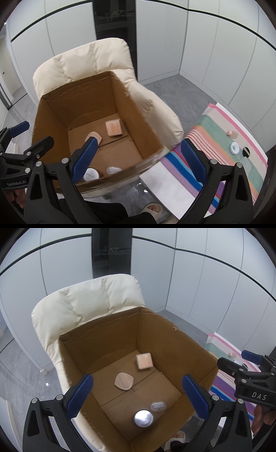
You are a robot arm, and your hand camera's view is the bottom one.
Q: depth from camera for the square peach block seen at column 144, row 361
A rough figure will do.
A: 38 cm.
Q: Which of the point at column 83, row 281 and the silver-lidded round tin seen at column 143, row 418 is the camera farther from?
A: The point at column 83, row 281.
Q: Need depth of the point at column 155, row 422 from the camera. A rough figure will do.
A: 26 cm.
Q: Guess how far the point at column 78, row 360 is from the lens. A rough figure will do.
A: 29 cm.
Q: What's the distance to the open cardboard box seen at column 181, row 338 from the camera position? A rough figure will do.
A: 26 cm.
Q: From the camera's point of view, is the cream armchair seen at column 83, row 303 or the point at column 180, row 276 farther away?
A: The point at column 180, row 276.
